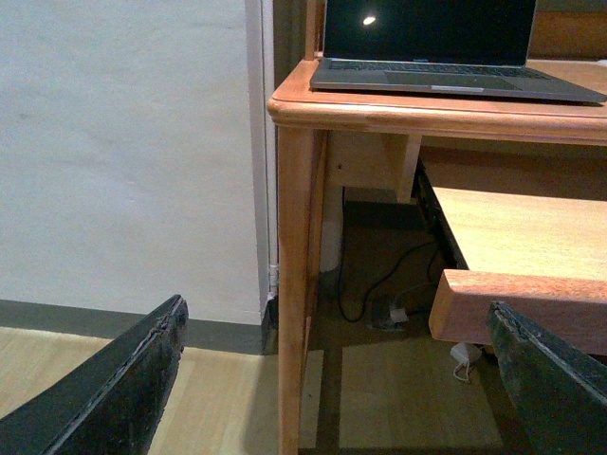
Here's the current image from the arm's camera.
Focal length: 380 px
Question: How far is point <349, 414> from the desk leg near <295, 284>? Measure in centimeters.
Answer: 51.3 centimeters

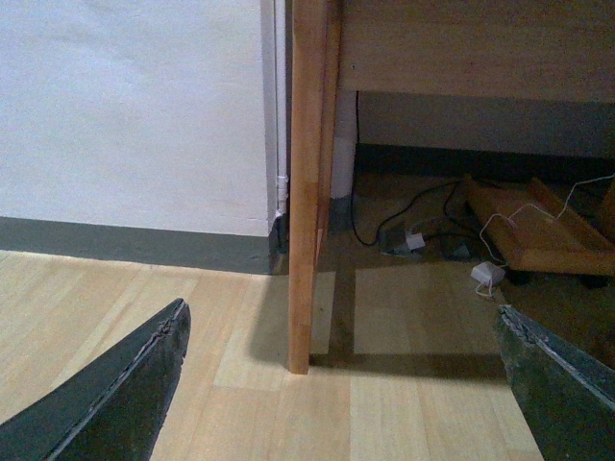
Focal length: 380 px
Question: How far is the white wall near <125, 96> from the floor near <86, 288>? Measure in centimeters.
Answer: 44.9 centimeters

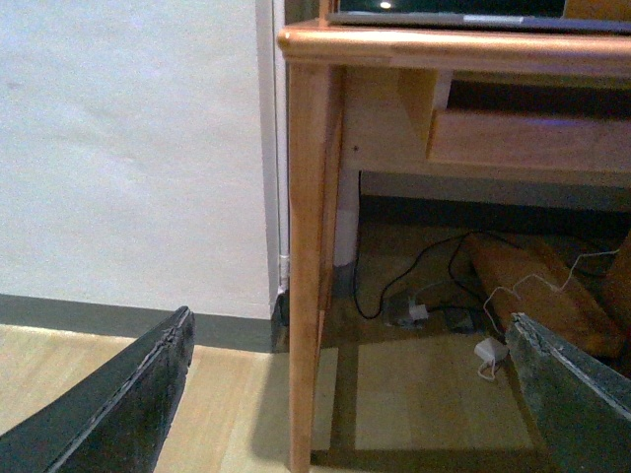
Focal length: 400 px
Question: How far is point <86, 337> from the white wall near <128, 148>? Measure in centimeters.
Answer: 57.5 centimeters

